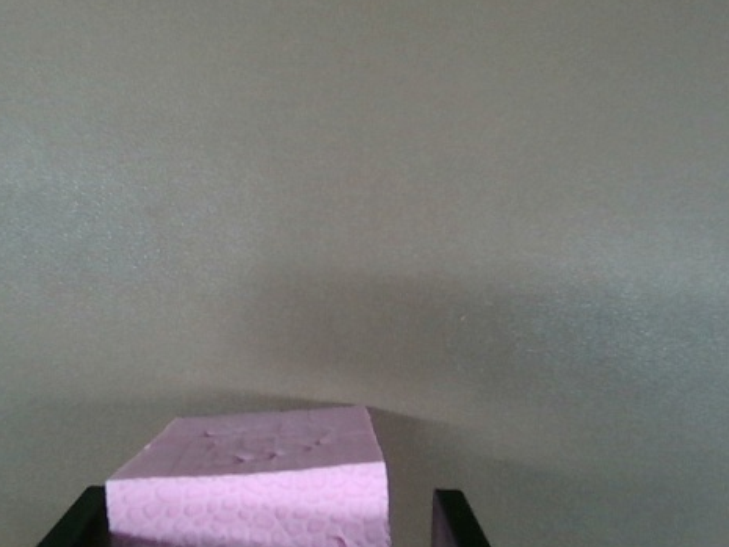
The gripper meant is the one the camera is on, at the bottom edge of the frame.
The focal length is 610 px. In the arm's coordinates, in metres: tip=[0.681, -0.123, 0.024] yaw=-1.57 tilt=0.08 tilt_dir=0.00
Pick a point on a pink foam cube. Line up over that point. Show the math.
Pink foam cube: pixel (253, 544)
Going straight down, the gripper lands at: (274, 529)
Gap right in the image ≈ -0.002 m
Gap up in the image ≈ 0.011 m (as if seen from straight overhead; perspective puts the point's pixel below the landing spot)
Image right, in the arm's axes = (cos(yaw), sin(yaw)) = (cos(-1.57), sin(-1.57)) = (0.001, -1.000)
Image up, in the arm's axes = (-sin(yaw), cos(yaw)) = (1.000, 0.001)
Move = gap right × image right + gap up × image up = -0.002 × (0.001, -1.000) + 0.011 × (1.000, 0.001) = (0.011, 0.002) m
Goal = tip + move = (0.681, -0.123) + (0.011, 0.002) = (0.692, -0.121) m
Length of the move = √(0.011² + 0.002²) = 0.011 m
Lined up to begin with (within 0.02 m)? 0.011 < 0.02, so yes
